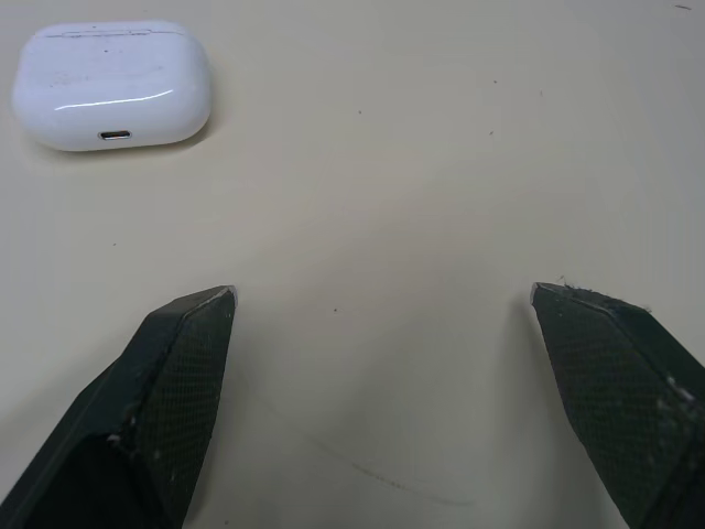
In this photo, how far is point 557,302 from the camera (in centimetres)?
9.0

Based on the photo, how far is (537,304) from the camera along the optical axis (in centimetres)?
9.9

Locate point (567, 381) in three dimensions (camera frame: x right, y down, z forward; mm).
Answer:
(42, 23, 85)

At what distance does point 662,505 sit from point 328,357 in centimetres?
6.9

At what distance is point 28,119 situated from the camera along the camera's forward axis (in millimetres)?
114

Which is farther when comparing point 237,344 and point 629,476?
point 237,344

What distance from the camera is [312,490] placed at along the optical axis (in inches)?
3.57

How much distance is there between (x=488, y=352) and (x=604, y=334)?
0.131 feet

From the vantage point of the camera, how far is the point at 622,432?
0.068 m

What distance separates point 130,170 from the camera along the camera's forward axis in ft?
0.432

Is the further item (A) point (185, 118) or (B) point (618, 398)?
(A) point (185, 118)

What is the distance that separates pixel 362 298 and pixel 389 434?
0.117ft

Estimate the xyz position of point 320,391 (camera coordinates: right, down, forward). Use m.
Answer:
(-0.008, 0.030, 0.102)

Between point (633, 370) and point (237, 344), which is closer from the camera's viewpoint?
point (633, 370)

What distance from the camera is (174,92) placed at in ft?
0.393

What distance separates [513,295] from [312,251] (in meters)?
0.057

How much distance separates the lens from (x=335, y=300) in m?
0.116

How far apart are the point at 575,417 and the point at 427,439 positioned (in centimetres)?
3.2

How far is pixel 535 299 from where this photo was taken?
0.100m

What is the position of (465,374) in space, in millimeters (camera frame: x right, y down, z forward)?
(27, 27, 107)

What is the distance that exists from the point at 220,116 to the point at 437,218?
0.264 ft
